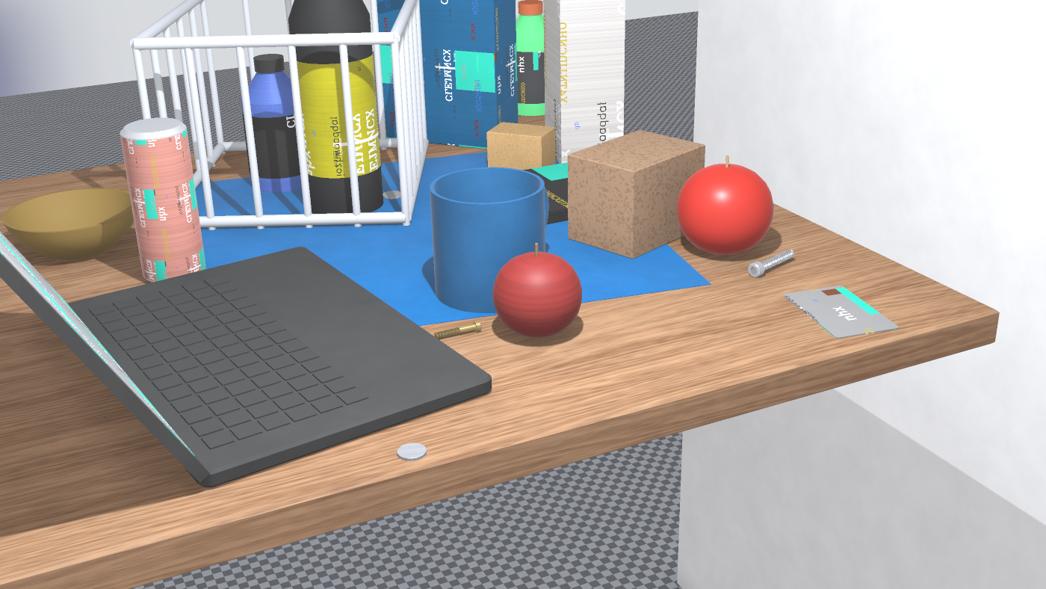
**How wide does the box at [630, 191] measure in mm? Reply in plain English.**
To grasp the box at [630, 191], the gripper must open about 99 millimeters.

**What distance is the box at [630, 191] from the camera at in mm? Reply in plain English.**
The camera sees the box at [630, 191] at a depth of 1030 millimeters.

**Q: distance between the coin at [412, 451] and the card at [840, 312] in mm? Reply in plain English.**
The distance separating the coin at [412, 451] and the card at [840, 312] is roughly 377 millimeters.

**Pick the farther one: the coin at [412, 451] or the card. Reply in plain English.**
Of the coin at [412, 451] and the card, the one farther from the camera is the card.

